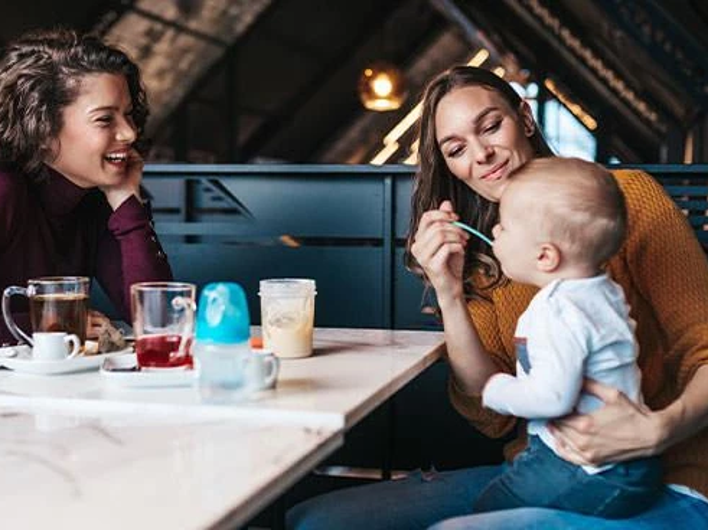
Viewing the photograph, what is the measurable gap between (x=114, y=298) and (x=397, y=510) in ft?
3.10

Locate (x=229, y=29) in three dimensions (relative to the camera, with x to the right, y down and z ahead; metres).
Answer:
(-1.38, -2.62, 11.18)

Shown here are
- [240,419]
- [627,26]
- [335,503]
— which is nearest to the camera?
[240,419]

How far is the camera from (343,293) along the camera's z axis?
3.00 metres

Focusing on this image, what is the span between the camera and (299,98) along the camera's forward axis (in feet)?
46.9

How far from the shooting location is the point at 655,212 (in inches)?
66.6

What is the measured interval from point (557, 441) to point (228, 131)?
11665mm

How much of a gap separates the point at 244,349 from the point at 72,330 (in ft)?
1.49

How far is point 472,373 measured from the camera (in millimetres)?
1775

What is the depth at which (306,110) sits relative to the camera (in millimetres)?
14741

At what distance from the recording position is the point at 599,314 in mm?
1357

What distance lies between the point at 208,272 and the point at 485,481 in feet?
5.21

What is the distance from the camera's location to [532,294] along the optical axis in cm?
187

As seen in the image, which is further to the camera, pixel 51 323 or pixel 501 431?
pixel 501 431

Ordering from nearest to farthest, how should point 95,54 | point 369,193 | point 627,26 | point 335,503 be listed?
1. point 335,503
2. point 95,54
3. point 369,193
4. point 627,26

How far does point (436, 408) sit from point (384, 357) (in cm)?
125

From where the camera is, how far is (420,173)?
1971 millimetres

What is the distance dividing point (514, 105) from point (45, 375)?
3.22 feet

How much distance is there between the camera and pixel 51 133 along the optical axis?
6.65 ft

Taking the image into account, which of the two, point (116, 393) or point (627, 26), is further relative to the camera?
point (627, 26)

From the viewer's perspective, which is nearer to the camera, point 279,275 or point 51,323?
point 51,323

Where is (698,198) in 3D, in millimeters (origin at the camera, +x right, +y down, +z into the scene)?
(957, -186, 2808)

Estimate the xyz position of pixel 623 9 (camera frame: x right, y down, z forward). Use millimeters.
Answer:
(1842, -1749, 6900)
